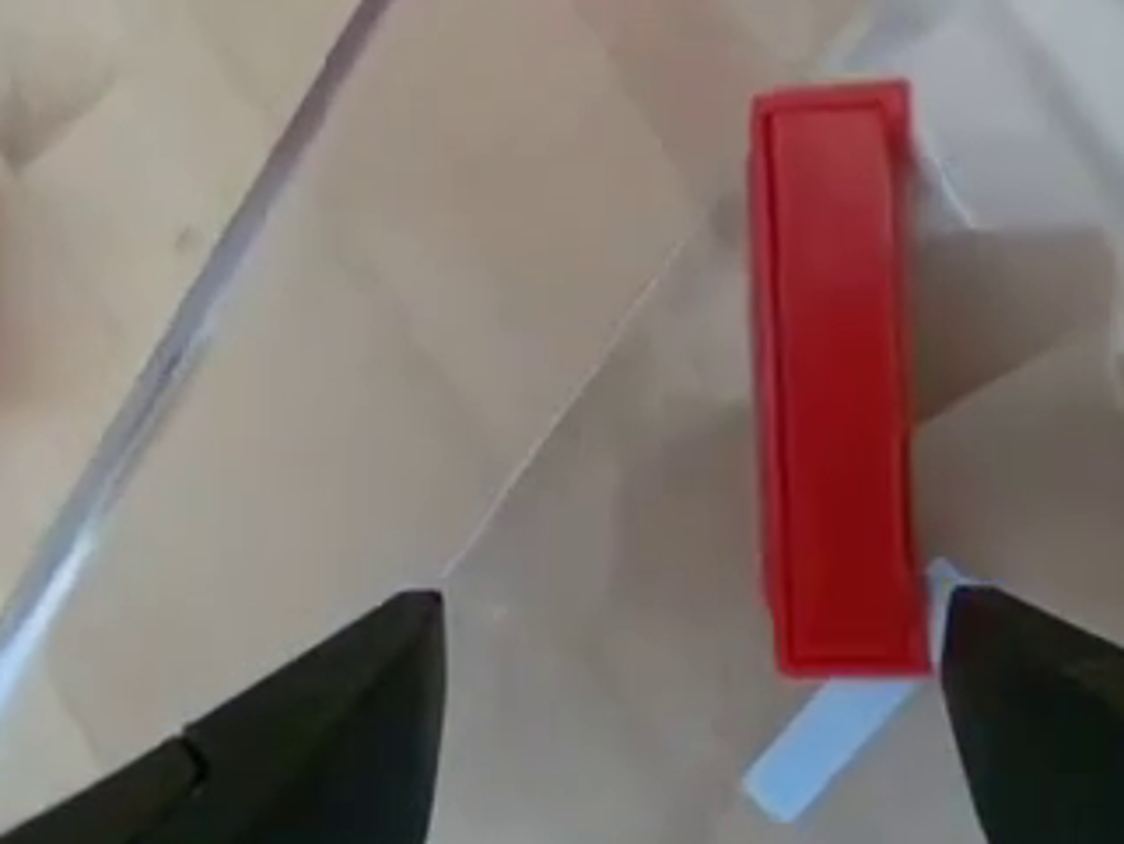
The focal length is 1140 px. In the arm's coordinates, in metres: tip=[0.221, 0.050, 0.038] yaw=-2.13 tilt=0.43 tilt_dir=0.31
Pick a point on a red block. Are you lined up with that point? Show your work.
Red block: pixel (828, 169)
Where the gripper would land: (800, 547)
Offset right in the image ≈ 0.007 m
Offset up in the image ≈ 0.047 m
Image right, in the arm's axes = (cos(yaw), sin(yaw)) = (cos(-2.13), sin(-2.13)) = (-0.531, -0.848)
Image up, in the arm's axes = (-sin(yaw), cos(yaw)) = (0.848, -0.531)
Move = offset right × image right + offset up × image up = 0.007 × (-0.531, -0.848) + 0.047 × (0.848, -0.531) = (0.036, -0.031) m
Target = tip + move = (0.221, 0.050) + (0.036, -0.031) = (0.257, 0.019) m
Length of the move = √(0.036² + (-0.031)²) = 0.048 m
Lined up (within 0.02 m)? 0.048 ≥ 0.02, so no
